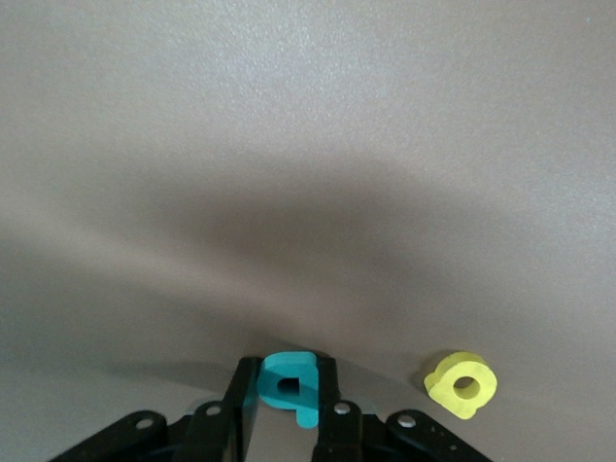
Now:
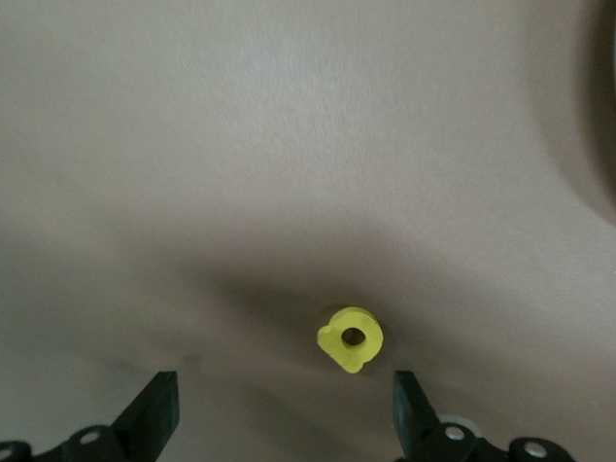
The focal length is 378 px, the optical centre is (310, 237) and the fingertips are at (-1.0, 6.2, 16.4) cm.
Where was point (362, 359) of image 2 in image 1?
[476, 405]
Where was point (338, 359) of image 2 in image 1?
[450, 407]
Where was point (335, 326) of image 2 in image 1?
[447, 377]
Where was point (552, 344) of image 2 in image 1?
out of view
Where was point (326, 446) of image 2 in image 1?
out of view
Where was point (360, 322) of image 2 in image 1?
[473, 370]
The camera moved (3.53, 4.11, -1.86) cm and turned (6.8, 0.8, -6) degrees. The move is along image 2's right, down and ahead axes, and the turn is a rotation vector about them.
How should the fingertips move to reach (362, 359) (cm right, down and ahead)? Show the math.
Match in image 1: (476, 405)
Lens distortion: small
With the camera's turn undone = (476, 405) rotated by (-6.8, -0.8, 6) degrees = (458, 478)
Disparity in y = 478 - 359 = 119 px
Pixels from centre = 478 - 237 = 241 px
Depth = (focal length * move down - pixels from centre * move ahead) / disparity = (378 * 4.11 - 241 * (-1.86)) / 119 = (1553.58 - (-448.26)) / 119 = 2001.84 / 119 = 16.8 cm
Right of the camera = (x - centre x) * depth / focal length = (362 - 310) * 16.8 / 378 = 2.3 cm
Down from the camera = (y - centre y) * depth / focal length = (359 - 237) * 16.8 / 378 = 5.4 cm
Offset = (right, down, depth) - fingertips = (2.3, 5.4, 16.8) - (-1.0, 6.2, 16.4) = (3.3, -0.8, 0.4) cm
Would closing now pinch that exact spot? maybe
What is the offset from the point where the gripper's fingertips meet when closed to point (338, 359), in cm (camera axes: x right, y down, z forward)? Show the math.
Match in image 1: (450, 407)
Lens distortion: small
With the camera's turn undone = (450, 407) rotated by (-6.8, -0.8, 6) degrees = (431, 478)
Disparity in y = 478 - 359 = 119 px
Pixels from centre = 478 - 237 = 241 px
Depth = (focal length * move down - pixels from centre * move ahead) / disparity = (378 * 4.11 - 241 * (-1.86)) / 119 = (1553.58 - (-448.26)) / 119 = 2001.84 / 119 = 16.8 cm
Right of the camera = (x - centre x) * depth / focal length = (338 - 310) * 16.8 / 378 = 1.2 cm
Down from the camera = (y - centre y) * depth / focal length = (359 - 237) * 16.8 / 378 = 5.4 cm
Offset = (right, down, depth) - fingertips = (1.2, 5.4, 16.8) - (-1.0, 6.2, 16.4) = (2.2, -0.8, 0.4) cm
Would closing now pinch that exact spot? maybe
